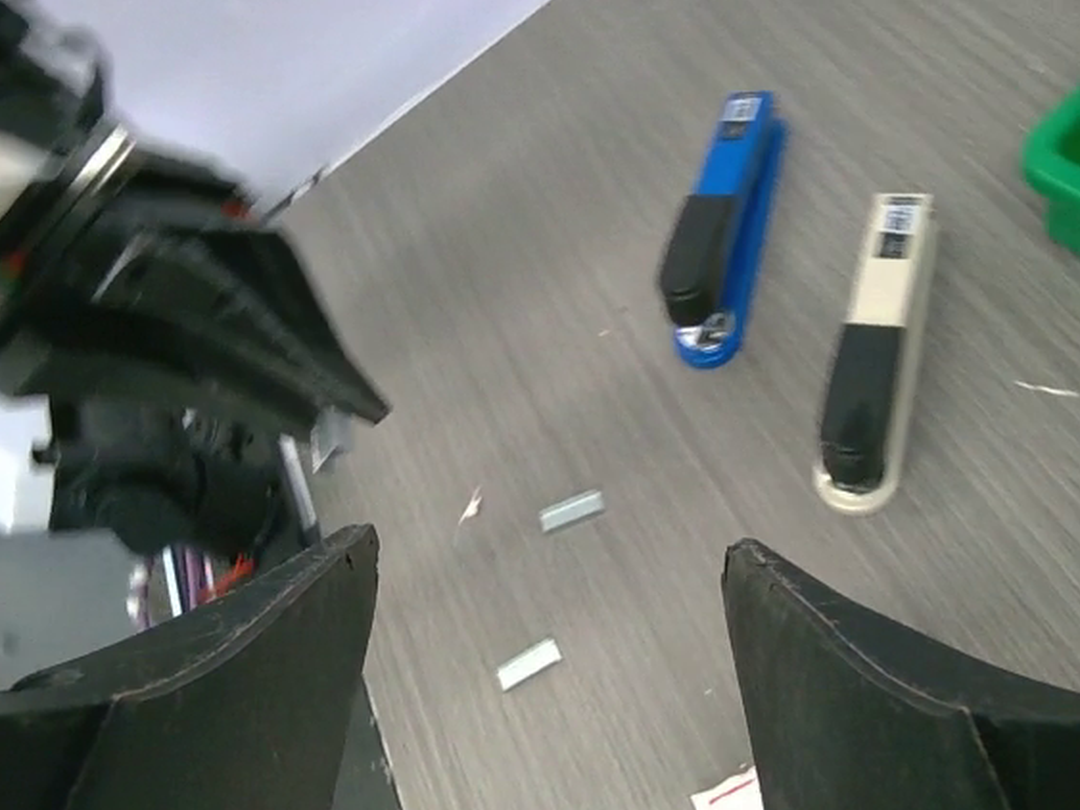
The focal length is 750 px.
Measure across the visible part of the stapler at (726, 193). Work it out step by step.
Physical size ≈ 15.0 cm
Edge pixels: (689, 364), (749, 92)
Size in the image = √((749 - 689)² + (364 - 92)²) = 279 px
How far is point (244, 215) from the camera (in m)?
0.26
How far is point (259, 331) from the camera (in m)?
0.23
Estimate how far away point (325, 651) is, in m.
0.12
